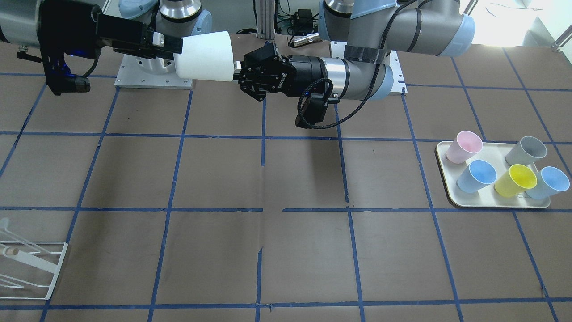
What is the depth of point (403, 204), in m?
0.875
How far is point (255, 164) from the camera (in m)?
0.921
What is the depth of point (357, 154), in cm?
94.9
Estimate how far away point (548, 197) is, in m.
0.893
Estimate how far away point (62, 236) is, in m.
0.791
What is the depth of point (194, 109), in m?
1.014
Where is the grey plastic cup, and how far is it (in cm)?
(528, 150), 92.5 cm
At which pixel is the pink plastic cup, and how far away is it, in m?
(466, 144), 0.938 m
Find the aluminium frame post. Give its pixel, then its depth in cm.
(266, 9), 109.2 cm
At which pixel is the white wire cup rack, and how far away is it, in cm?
(29, 269), 74.4 cm
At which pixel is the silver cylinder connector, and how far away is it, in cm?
(310, 38), 118.7 cm
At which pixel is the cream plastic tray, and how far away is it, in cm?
(487, 180), 86.9 cm
